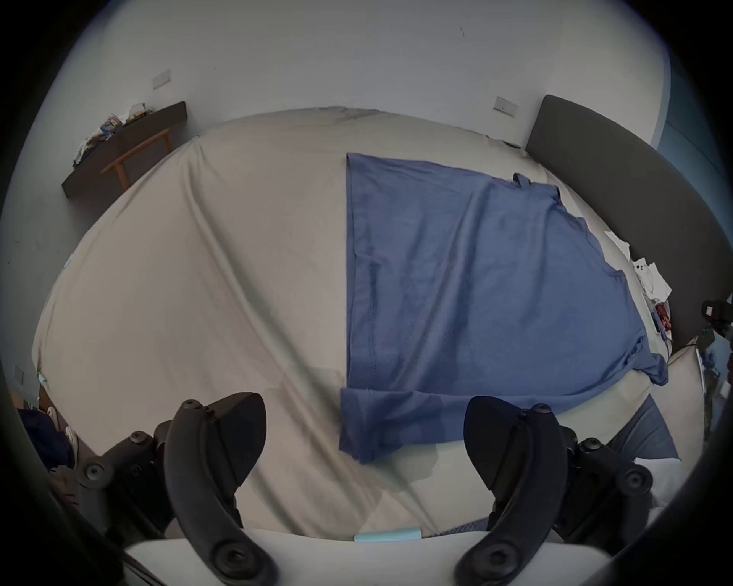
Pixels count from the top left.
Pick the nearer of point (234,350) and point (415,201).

point (234,350)

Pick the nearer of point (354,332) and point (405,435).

point (405,435)

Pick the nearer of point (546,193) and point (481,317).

point (481,317)

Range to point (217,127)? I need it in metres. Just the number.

0.745

